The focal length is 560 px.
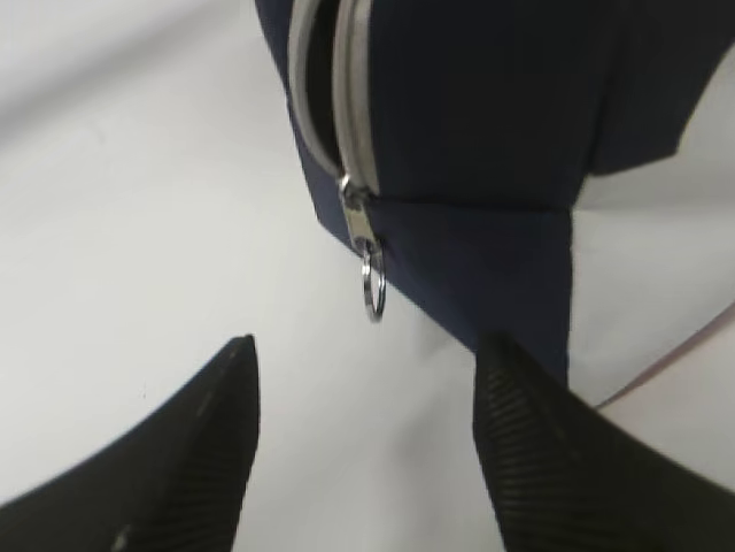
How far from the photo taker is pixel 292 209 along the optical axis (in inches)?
11.60

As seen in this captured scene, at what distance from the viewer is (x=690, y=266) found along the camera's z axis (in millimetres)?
229

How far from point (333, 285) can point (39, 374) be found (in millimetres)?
141

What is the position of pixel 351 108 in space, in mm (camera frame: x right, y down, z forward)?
(-4, -32, 123)

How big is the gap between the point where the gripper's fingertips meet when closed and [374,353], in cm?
11.1

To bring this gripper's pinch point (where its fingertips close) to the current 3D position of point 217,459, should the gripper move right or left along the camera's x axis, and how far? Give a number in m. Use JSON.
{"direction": "left", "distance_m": 0.023}

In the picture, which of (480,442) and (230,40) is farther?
(230,40)

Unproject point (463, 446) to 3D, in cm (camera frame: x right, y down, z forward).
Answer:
(3.3, 6.8, 20.2)

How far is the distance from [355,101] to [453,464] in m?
0.135

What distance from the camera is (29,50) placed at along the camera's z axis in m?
0.478

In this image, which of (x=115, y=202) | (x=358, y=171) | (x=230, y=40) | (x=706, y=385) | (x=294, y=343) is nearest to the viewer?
(x=358, y=171)

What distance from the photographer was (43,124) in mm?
397

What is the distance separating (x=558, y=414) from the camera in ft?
0.280

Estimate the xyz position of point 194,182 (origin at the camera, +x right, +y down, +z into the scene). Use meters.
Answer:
(-0.101, -0.042, 0.325)

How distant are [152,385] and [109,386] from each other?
20 mm

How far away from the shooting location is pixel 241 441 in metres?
0.105

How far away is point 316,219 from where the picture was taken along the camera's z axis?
0.287 m

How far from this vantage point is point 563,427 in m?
0.082

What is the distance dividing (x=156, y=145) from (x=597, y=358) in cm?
28.3

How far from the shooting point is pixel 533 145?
0.413ft

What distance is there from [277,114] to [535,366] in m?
0.284

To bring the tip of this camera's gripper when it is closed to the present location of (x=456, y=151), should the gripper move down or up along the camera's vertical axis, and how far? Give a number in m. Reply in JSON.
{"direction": "up", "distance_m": 0.049}

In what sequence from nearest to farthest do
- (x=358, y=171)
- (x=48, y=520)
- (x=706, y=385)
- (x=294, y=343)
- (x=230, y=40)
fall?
(x=48, y=520)
(x=358, y=171)
(x=706, y=385)
(x=294, y=343)
(x=230, y=40)

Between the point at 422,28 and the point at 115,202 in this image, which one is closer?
the point at 422,28

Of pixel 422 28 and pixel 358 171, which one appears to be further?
pixel 358 171

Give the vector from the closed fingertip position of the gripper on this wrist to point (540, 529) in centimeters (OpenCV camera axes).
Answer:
(2.6, 1.4, -3.9)

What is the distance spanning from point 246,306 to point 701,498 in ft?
0.715
